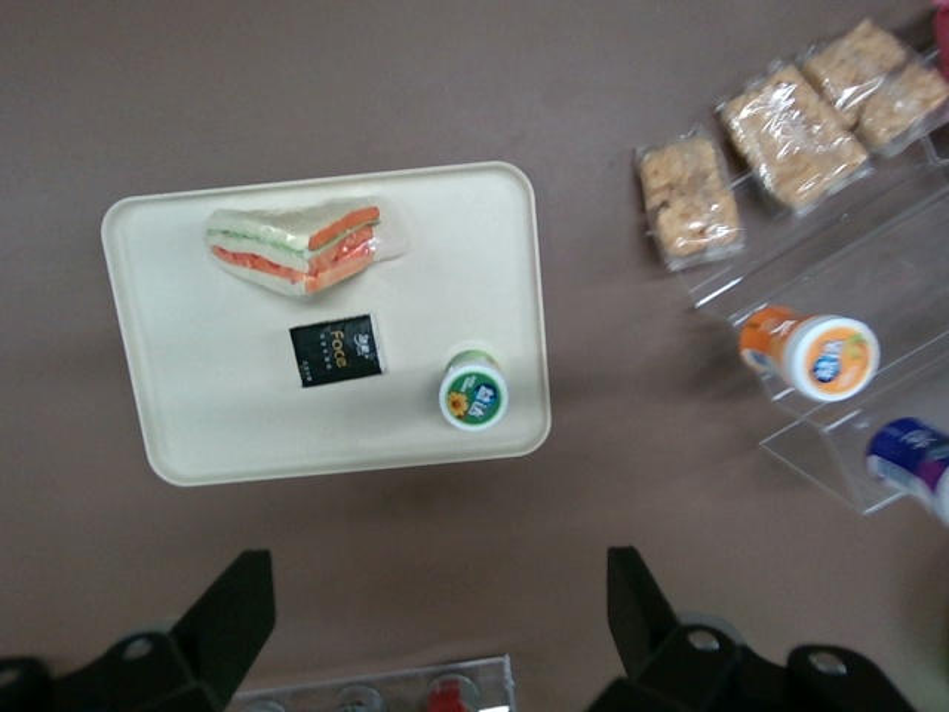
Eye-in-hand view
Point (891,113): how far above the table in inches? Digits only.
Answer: 2.1
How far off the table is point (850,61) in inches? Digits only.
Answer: 1.2
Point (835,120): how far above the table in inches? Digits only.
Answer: 1.8
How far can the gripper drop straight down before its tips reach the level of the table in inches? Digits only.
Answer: 14.9
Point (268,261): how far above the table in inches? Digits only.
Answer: 3.0
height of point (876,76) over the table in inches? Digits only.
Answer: 1.5
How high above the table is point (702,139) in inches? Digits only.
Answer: 0.9
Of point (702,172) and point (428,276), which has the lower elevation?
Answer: point (428,276)
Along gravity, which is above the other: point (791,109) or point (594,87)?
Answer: point (791,109)
